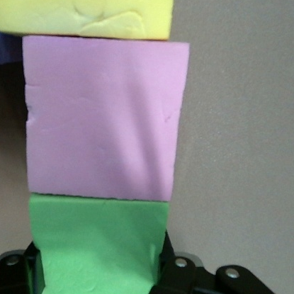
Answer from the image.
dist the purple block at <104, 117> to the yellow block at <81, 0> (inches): 1.6
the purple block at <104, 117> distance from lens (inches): 3.9
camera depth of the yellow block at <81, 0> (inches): 3.5
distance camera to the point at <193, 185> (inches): 6.9
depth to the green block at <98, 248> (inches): 4.7
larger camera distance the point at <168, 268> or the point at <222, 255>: point at <222, 255>
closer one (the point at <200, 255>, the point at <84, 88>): point at <84, 88>
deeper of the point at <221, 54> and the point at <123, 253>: point at <221, 54>
